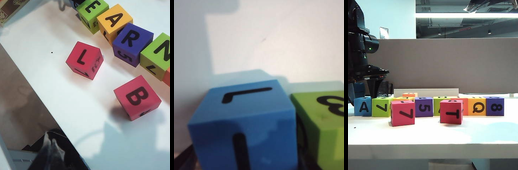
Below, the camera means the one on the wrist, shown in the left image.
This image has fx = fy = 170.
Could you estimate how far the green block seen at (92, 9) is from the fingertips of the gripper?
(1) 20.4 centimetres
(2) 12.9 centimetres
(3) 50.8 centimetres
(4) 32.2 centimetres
4
